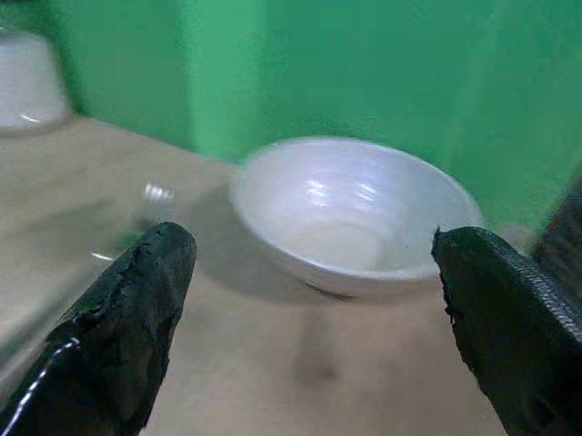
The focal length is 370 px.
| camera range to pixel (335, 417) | 19.5 cm |
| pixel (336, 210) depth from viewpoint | 30.2 cm |
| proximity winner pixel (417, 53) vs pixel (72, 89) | pixel (417, 53) |
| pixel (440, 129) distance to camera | 27.9 cm |
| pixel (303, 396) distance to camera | 20.4 cm |
